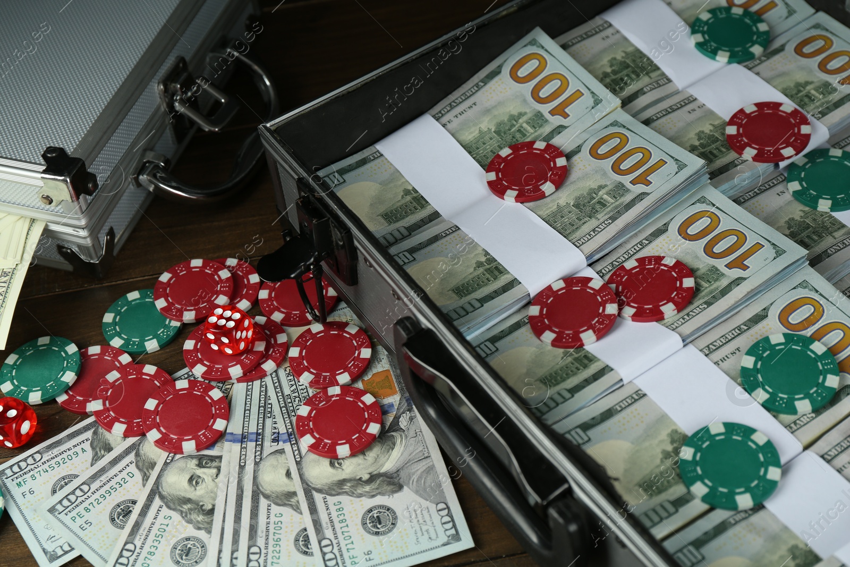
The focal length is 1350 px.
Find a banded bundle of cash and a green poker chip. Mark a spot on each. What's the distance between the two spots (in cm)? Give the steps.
Banded bundle of cash: at (568, 209), depth ≈ 61.6 cm
Green poker chip: at (790, 373), depth ≈ 56.1 cm
Difference in the image plane ≈ 11.2 cm
Depth difference = 61.6 - 56.1 = 5.5 cm
Total distance = sqrt(difference in the image plane^2 + depth difference^2) = sqrt(11.2^2 + 5.5^2) = 12.5 cm
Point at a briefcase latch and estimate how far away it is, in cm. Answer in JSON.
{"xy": [313, 252], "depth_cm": 59.2}
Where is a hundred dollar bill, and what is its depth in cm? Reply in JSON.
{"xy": [712, 256], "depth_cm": 60.0}
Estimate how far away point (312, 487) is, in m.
0.593
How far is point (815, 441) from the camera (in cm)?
55.2
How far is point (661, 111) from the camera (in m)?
0.656
